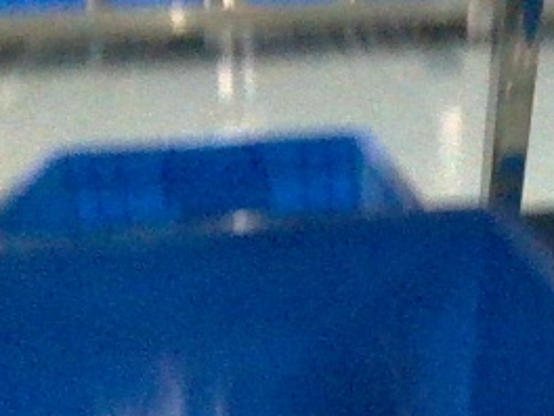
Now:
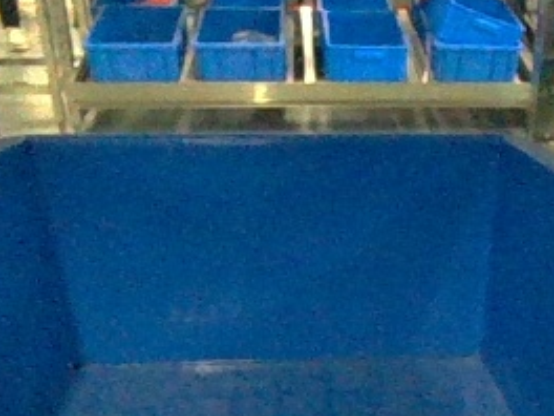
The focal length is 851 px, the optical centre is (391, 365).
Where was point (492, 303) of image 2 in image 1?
[477, 400]
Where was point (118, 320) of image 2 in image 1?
out of view
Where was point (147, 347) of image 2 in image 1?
out of view
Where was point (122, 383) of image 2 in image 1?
out of view
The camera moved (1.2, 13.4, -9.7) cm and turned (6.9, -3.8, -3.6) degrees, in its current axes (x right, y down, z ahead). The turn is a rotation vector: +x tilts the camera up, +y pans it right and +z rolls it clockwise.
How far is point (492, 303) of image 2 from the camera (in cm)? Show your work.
Same point in image 1: (477, 400)
Lens distortion: small
Without the rotation = (477, 400) rotated by (-6.9, 3.8, 3.6) degrees = (530, 512)
Shift in y = 512 − 303 = 209 px
Pixels from centre = 512 − 365 = 147 px
Depth = (focal length × move down − pixels from centre × move ahead) / shift = (851 × 13.4 − 147 × (-9.7)) / 209 = (11403.4 − (-1425.9)) / 209 = 12829.3 / 209 = 61.4 cm
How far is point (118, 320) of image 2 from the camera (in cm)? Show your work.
Same point in image 1: out of view, so can't triangulate
Depth ≈ 62.0 cm
